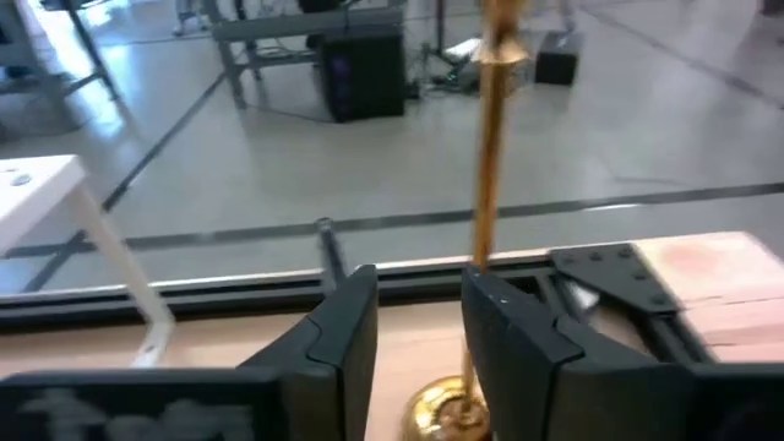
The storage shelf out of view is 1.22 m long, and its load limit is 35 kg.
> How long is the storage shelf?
1.22 m
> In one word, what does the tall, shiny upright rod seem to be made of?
Metal
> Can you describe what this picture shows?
A shiny gold-coloured rod on a round base stands upright on a light tabletop behind two black gripper fingers, with a grey floor and dark equipment in the background.
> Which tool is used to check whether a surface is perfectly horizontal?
A spirit level
> How far to go forward till I'm level with the tall brass stick near (491, 146)? Report lengths in inches.
around 0.2 in
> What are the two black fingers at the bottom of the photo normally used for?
They are used to grip and hold objects.
